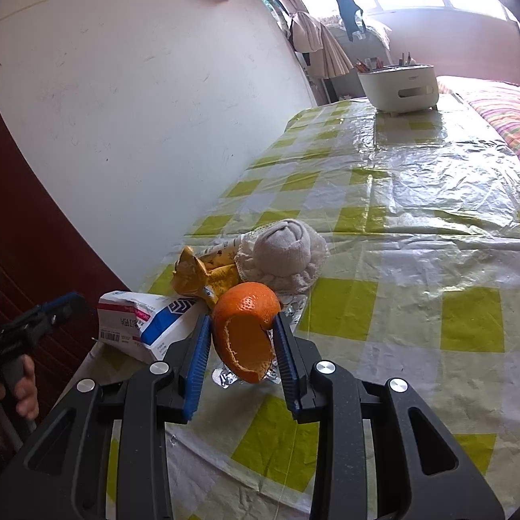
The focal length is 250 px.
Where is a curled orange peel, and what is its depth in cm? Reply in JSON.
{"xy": [247, 320], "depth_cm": 11.5}
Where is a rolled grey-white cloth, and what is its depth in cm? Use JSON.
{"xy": [287, 248], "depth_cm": 20.8}
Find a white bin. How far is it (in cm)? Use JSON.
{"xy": [399, 88], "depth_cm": 36.3}
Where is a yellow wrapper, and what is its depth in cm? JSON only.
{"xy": [199, 276], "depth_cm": 21.9}
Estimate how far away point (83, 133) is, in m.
0.40
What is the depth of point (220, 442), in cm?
14.0
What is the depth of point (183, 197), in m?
0.63
